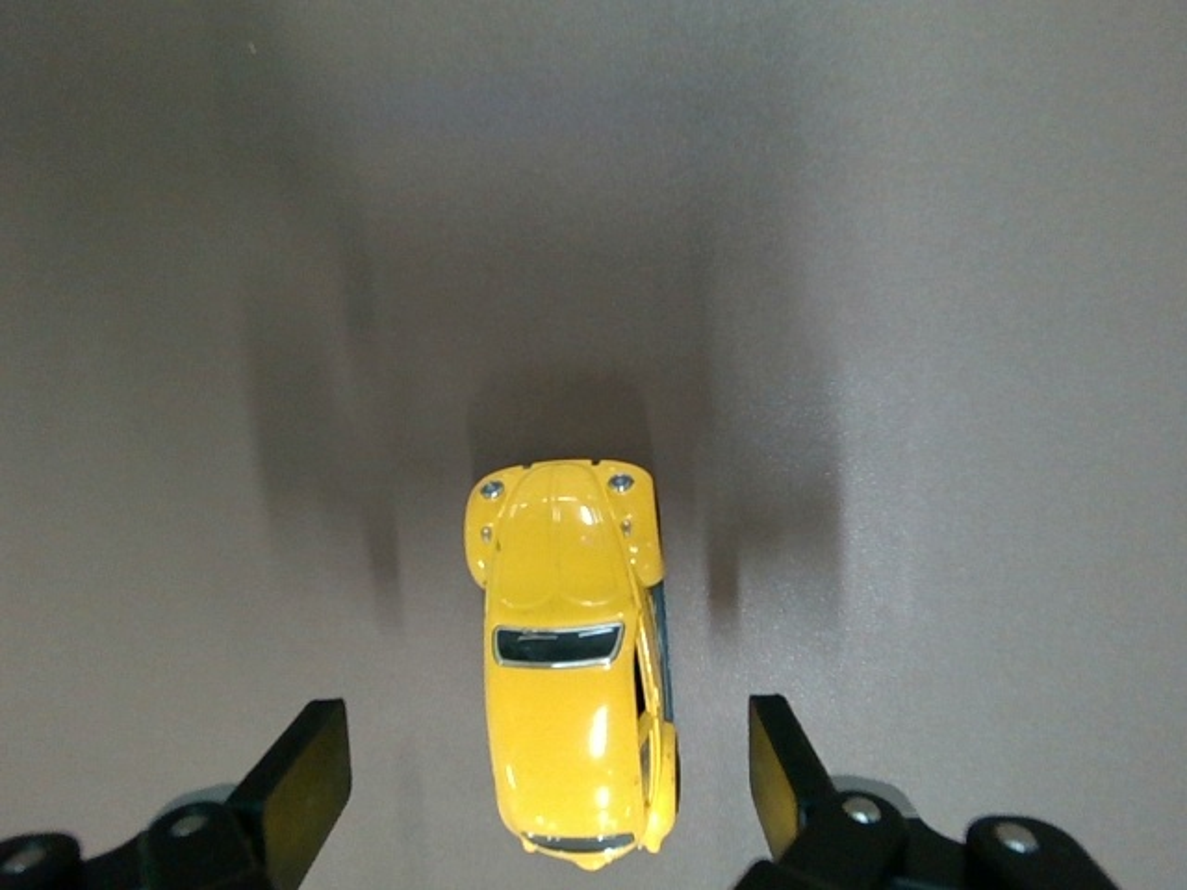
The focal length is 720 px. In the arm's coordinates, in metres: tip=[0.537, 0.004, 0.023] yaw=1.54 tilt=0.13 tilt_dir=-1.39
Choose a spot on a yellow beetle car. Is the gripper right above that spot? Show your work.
Yellow beetle car: pixel (562, 533)
Spot straight below the gripper: (550, 709)
Error right in the picture ≈ 0.005 m
Error up in the picture ≈ 0.044 m
Picture right, in the arm's axes = (cos(yaw), sin(yaw)) = (cos(1.54), sin(1.54)) = (0.031, 1.000)
Picture up, in the arm's axes = (-sin(yaw), cos(yaw)) = (-1.000, 0.031)
Move = error right × picture right + error up × picture up = 0.005 × (0.031, 1.000) + 0.044 × (-1.000, 0.031) = (-0.044, 0.006) m
Target = tip + move = (0.537, 0.004) + (-0.044, 0.006) = (0.493, 0.010) m
Length of the move = √((-0.044)² + 0.006²) = 0.044 m
Lined up (within 0.02 m)? 0.044 ≥ 0.02, so no
